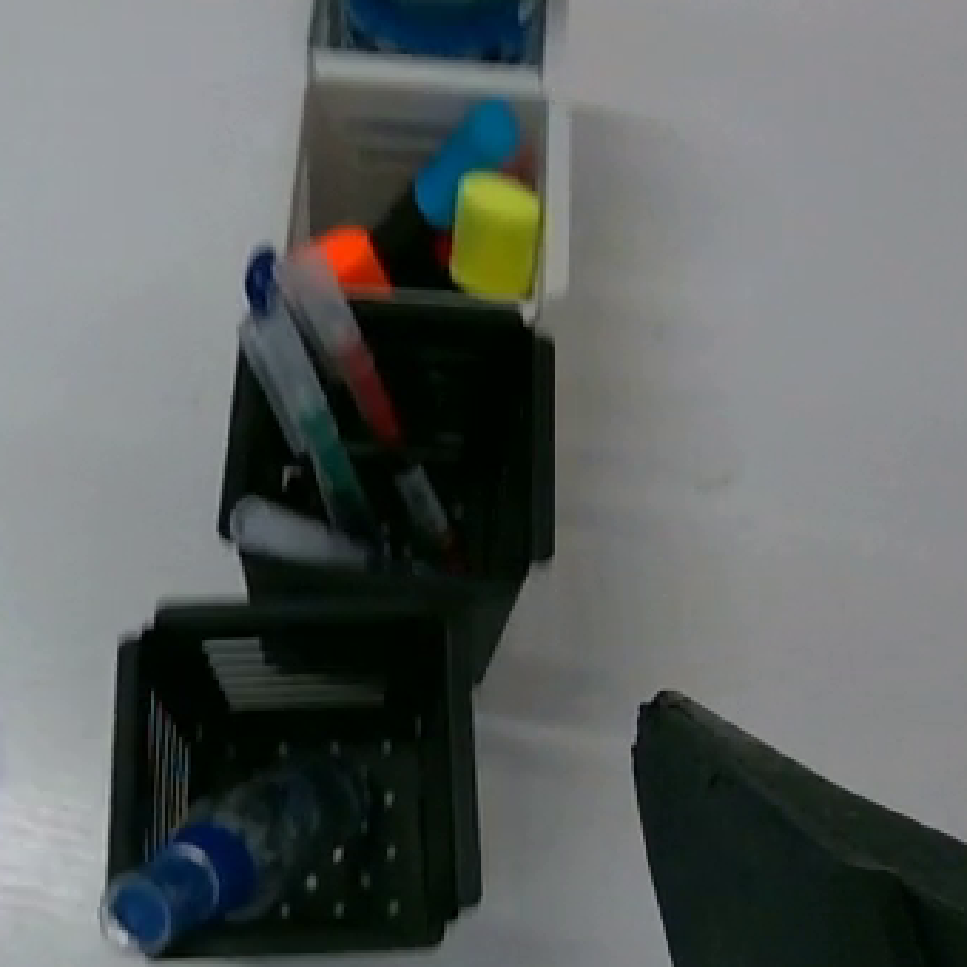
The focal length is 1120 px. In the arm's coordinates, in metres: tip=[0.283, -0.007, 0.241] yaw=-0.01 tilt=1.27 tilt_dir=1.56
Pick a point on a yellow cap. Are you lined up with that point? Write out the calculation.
Yellow cap: at (501, 209)
Going straight down, the gripper lands at: (338, 898)
Gap right in the image ~ 0.047 m
Gap up in the image ~ 0.180 m
Image right, in the arm's axes = (cos(yaw), sin(yaw)) = (cos(-0.01), sin(-0.01)) = (1.000, -0.010)
Image up, in the arm's axes = (-sin(yaw), cos(yaw)) = (0.010, 1.000)
Move = gap right * image right + gap up * image up = 0.047 * (1.000, -0.010) + 0.180 * (0.010, 1.000) = (0.049, 0.180) m
Goal = tip + move = (0.283, -0.007) + (0.049, 0.180) = (0.332, 0.173) m
Distance to move = sqrt(0.049**2 + 0.180**2) = 0.187 m
Lined up (within 0.02 m)? 0.187 >= 0.02, so no
